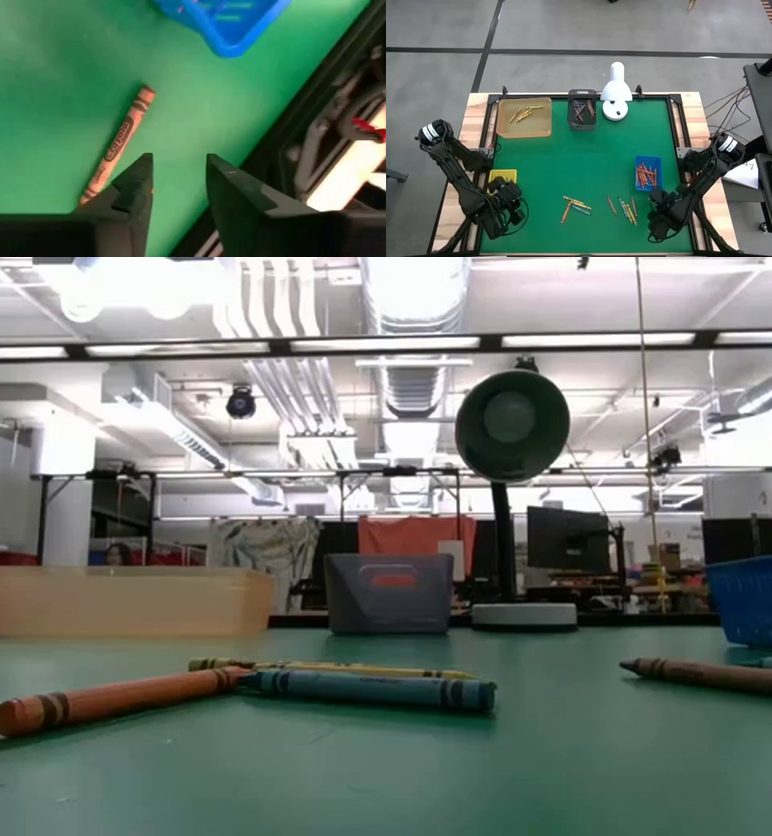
Query: Would the tool's pointing direction hit within 2 cm of the brownish-orange crayon at 117,143? Answer yes or no.
Result: No.
Query: After going 1 cm forward, am I still short of the brownish-orange crayon at 117,143? Answer yes or no.
Result: Yes.
